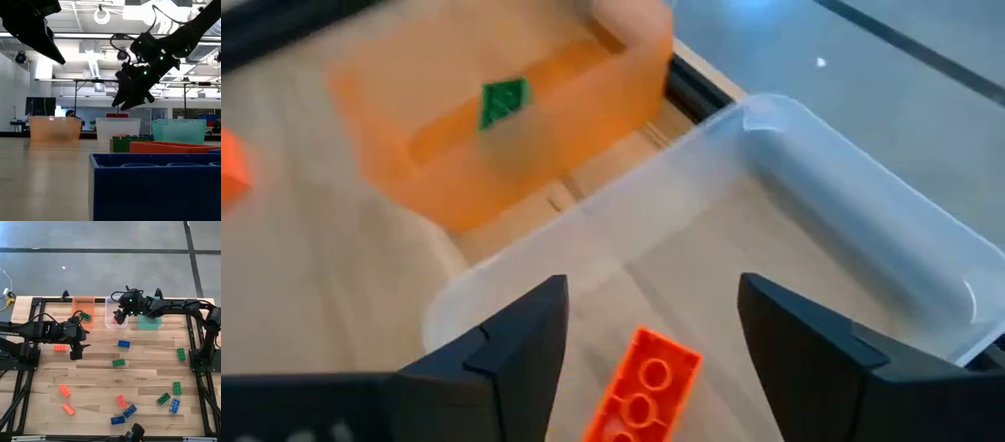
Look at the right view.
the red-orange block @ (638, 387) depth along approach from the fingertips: 4 centimetres
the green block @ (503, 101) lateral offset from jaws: left: 9 centimetres
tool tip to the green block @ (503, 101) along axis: 18 centimetres
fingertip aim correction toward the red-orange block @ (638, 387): left: 0 centimetres / down: 7 centimetres
